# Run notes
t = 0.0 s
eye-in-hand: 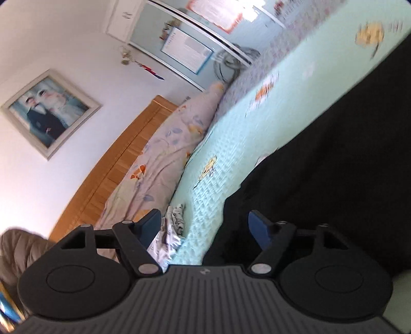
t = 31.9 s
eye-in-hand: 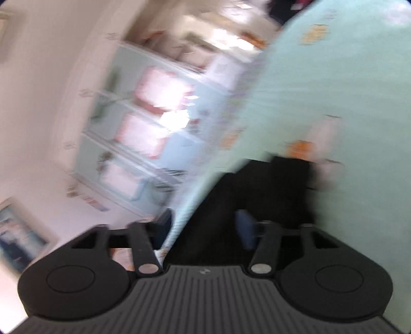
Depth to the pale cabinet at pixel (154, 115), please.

240.8 cm

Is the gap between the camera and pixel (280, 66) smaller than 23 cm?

Nope

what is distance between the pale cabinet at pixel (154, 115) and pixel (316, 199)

249.0 cm

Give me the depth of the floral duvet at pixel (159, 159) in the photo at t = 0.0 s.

100.8 cm

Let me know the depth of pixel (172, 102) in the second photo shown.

235.5 cm

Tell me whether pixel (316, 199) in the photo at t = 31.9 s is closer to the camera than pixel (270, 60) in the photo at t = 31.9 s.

Yep

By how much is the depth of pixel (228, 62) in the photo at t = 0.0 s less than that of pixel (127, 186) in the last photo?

59.4 cm

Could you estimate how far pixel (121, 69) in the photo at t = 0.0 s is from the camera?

199.1 cm

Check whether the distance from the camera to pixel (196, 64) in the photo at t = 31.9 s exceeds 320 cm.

Nope

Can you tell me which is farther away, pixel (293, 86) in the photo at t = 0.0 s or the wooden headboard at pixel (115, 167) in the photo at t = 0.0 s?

The wooden headboard at pixel (115, 167) in the photo at t = 0.0 s

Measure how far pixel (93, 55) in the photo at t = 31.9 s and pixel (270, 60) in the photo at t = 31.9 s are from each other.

264.4 cm

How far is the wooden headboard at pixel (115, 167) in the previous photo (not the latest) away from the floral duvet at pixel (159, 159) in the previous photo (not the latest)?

58.6 cm

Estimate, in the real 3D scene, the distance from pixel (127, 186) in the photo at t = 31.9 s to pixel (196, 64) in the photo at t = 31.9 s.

206.1 cm

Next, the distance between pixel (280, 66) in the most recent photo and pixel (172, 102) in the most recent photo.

207.0 cm

